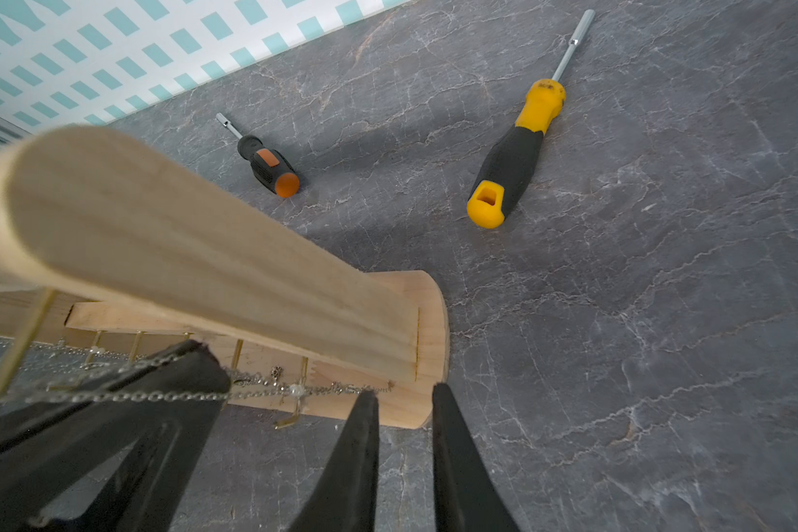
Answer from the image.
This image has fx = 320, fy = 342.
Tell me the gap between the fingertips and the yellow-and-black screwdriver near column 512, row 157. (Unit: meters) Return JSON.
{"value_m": 0.173}

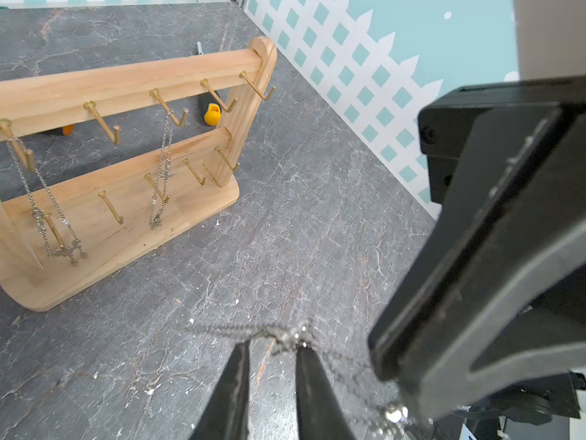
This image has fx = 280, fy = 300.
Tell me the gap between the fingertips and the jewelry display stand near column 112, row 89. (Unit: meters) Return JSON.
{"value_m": 0.163}

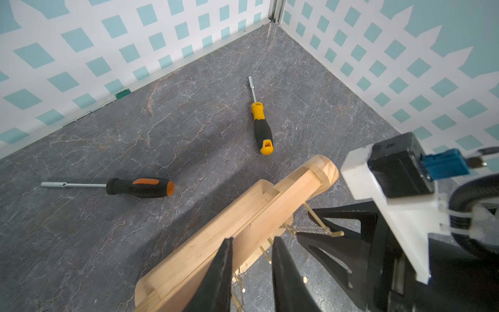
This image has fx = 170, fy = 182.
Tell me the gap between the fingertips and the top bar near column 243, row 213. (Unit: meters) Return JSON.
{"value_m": 0.206}

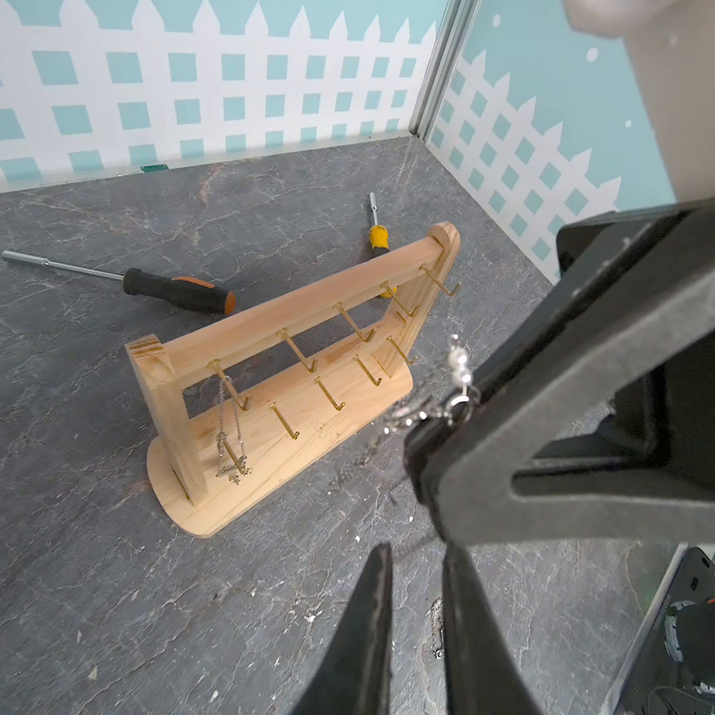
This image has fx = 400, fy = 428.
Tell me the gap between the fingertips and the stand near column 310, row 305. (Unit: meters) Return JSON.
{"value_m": 0.175}

